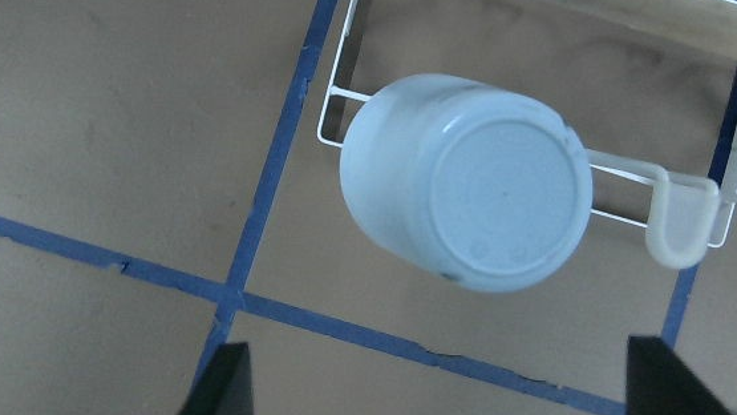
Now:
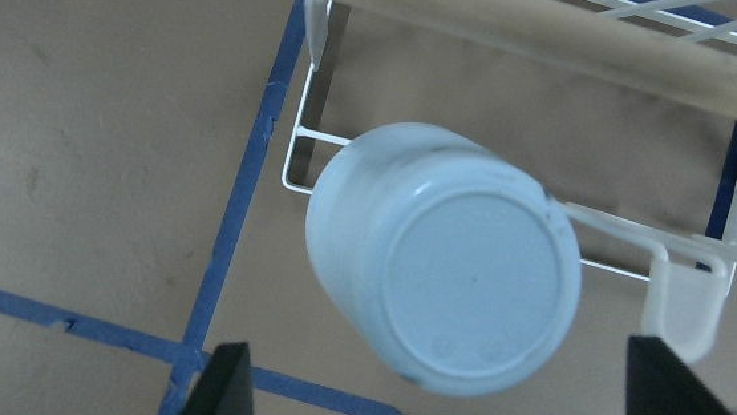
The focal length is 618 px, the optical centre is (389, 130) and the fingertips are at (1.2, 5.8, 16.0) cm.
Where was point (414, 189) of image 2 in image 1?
[456, 117]
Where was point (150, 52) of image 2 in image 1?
[196, 18]
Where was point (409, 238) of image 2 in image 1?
[451, 157]
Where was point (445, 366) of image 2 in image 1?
[480, 265]
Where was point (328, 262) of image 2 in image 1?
[371, 189]
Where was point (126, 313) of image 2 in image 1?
[175, 256]
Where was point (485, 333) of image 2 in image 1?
[513, 238]
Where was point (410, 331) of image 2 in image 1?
[452, 235]
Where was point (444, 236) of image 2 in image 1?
[480, 156]
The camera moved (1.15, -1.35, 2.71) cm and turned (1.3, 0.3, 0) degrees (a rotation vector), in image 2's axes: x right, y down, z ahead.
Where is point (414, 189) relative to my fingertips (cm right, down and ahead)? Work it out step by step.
Same point in image 1: (456, 117)
Lens distortion: small
Corrected for the turn = (456, 117) rotated by (-1.3, -0.3, 0) degrees = (453, 131)
Disparity in y = 131 - 189 = -58 px
Pixels from centre = 131 - 130 = 1 px
Depth = (focal length * move down - pixels from centre * move ahead) / disparity = (618 * (-1.35) - 1 * 2.71) / (-58) = (-834.3 - 2.71) / (-58) = -837.01 / (-58) = 14.4 cm
Right of the camera = (x - centre x) * depth / focal length = (414 - 389) * 14.4 / 618 = 0.6 cm
Down from the camera = (y - centre y) * depth / focal length = (189 - 130) * 14.4 / 618 = 1.4 cm
From the fingertips = (right, down, depth) - fingertips = (0.6, 1.4, 14.4) - (1.2, 5.8, 16.0) = (-0.6, -4.4, -1.6) cm
Between the fingers? no
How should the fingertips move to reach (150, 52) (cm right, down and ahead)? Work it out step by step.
Same point in image 1: (196, 18)
Lens distortion: small
Corrected for the turn = (196, 18) rotated by (-1.3, -0.3, 0) degrees = (193, 32)
Disparity in x = 193 - 150 = 43 px
Pixels from centre = 193 - 389 = -196 px
Depth = (focal length * move right - pixels from centre * move ahead) / disparity = (618 * 1.15 - (-196) * 2.71) / 43 = (710.7 - (-531.16)) / 43 = 1241.86 / 43 = 28.9 cm
Right of the camera = (x - centre x) * depth / focal length = (150 - 389) * 28.9 / 618 = -11.2 cm
Down from the camera = (y - centre y) * depth / focal length = (52 - 130) * 28.9 / 618 = -3.6 cm
From the fingertips = (right, down, depth) - fingertips = (-11.2, -3.6, 28.9) - (1.2, 5.8, 16.0) = (-12.4, -9.4, 12.9) cm
Between the fingers? no
